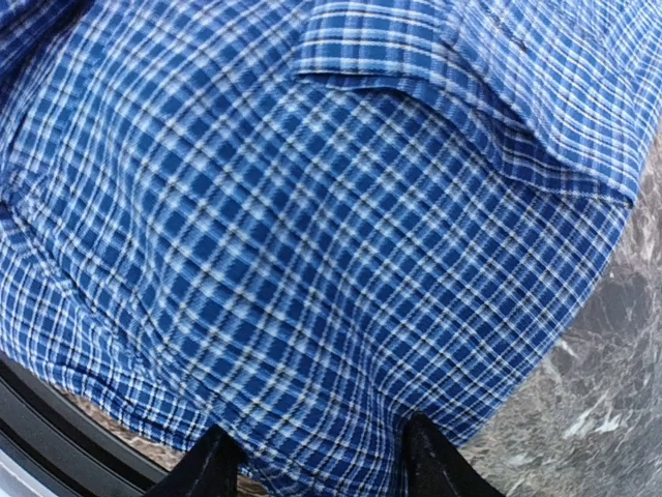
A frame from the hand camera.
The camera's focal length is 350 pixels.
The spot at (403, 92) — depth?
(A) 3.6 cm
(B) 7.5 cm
(B)
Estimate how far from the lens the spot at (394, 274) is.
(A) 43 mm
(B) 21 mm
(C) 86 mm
(C)
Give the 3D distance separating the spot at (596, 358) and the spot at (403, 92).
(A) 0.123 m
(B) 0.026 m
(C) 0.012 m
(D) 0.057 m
(A)
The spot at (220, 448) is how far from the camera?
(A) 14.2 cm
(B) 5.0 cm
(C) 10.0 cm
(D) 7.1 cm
(D)
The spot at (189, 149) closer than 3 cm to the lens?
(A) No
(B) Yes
(A)
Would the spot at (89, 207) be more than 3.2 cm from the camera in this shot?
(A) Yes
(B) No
(A)
